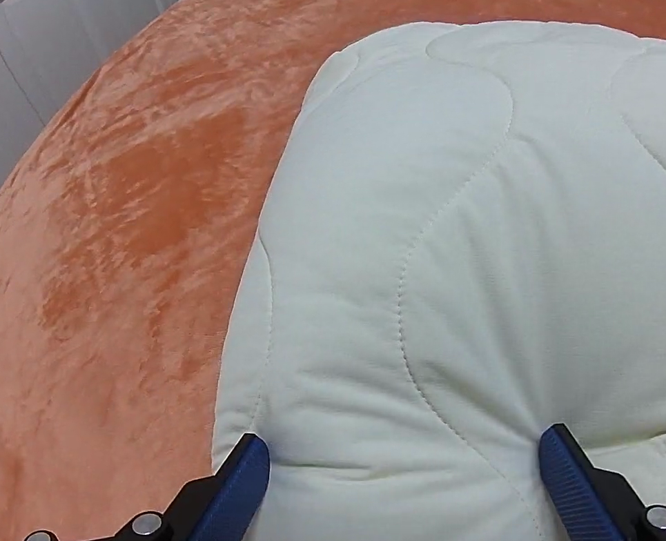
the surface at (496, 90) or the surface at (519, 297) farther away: The surface at (496, 90)
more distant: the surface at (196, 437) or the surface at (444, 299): The surface at (196, 437)
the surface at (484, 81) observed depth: 5.6 inches
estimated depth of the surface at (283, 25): 18.1 inches
